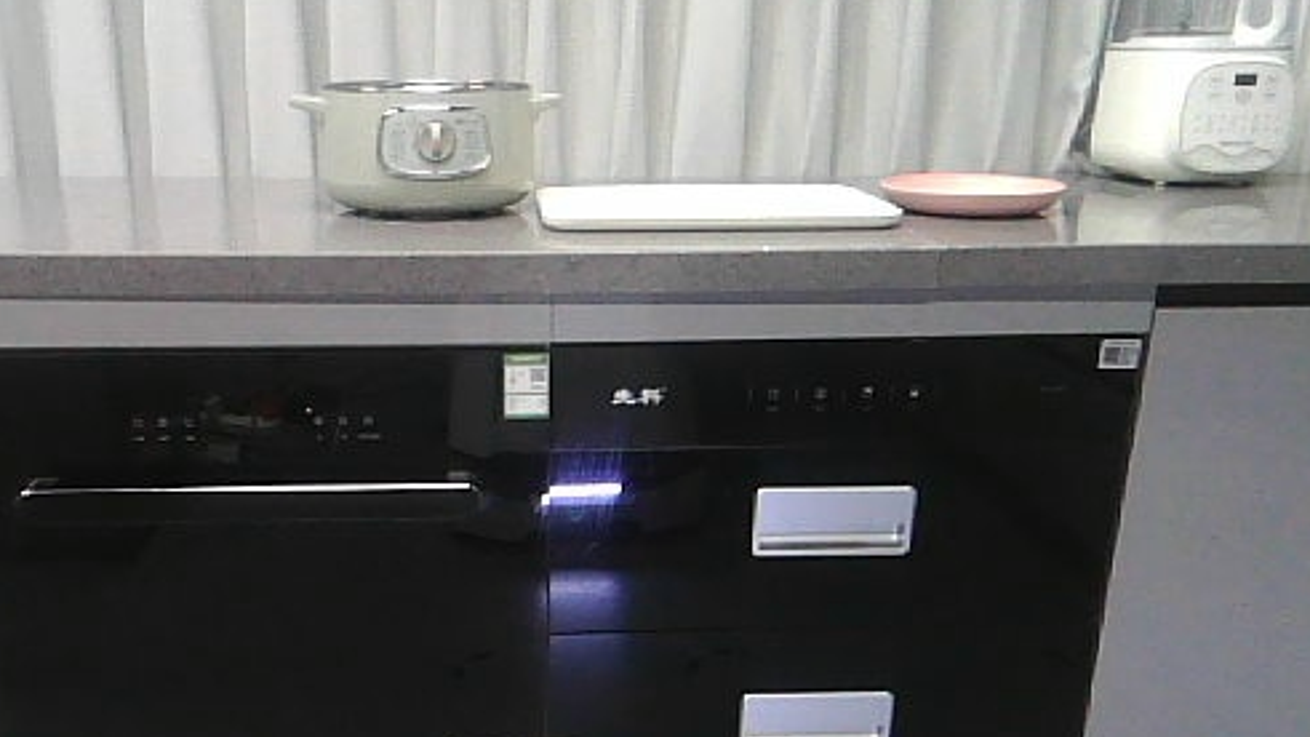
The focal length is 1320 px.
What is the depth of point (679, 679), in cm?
142.4
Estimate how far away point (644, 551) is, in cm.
136.9
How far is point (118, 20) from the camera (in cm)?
178.9
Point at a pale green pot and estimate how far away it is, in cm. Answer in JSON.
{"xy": [425, 145], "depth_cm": 138.6}
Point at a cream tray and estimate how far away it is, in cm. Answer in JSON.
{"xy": [716, 204], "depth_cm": 151.1}
